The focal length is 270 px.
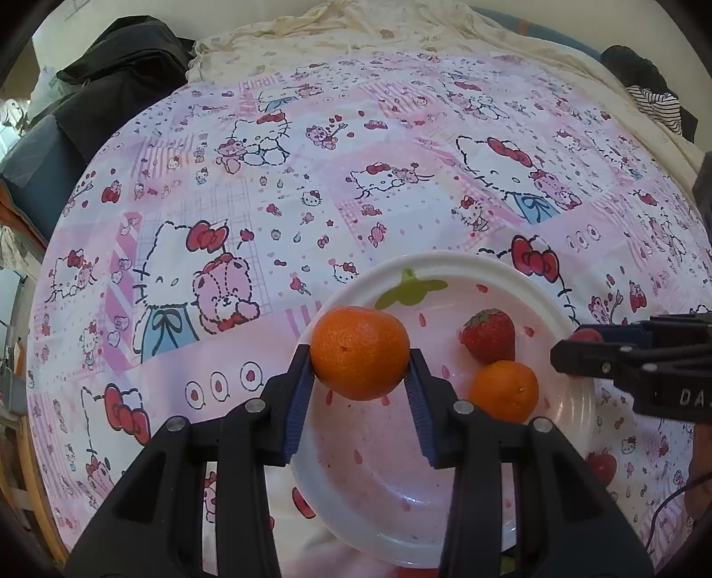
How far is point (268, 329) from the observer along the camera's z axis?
0.519 ft

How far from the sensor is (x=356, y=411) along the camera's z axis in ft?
0.494

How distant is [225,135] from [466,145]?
29.6 centimetres

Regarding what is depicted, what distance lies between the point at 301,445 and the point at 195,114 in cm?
49.4

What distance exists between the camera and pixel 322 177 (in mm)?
242

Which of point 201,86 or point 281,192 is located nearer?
point 281,192

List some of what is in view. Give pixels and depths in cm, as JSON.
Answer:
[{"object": "pink cartoon-cat cloth", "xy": [312, 178], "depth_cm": 24.0}, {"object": "large orange mandarin", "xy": [360, 351], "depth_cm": 10.1}, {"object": "strawberry", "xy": [487, 335], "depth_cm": 14.7}, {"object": "white strawberry-print plate", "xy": [444, 261], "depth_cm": 17.9}, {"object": "smaller mandarin", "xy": [504, 391], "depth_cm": 12.4}]

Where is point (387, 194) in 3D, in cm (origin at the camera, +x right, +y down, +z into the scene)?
(2.5, -7.7, 22.3)

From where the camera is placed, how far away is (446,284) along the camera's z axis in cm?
18.1

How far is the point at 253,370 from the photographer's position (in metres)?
0.149

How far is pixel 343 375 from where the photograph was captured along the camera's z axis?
100 mm

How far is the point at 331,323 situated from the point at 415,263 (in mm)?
89

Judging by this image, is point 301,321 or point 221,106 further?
point 221,106

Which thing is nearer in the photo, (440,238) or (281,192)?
(440,238)

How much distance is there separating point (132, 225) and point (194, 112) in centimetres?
28.2

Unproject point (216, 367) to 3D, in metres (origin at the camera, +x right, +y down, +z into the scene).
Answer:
(-0.088, 0.051, 0.148)

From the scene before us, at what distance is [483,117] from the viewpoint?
29.4 cm

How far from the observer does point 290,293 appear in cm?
17.1
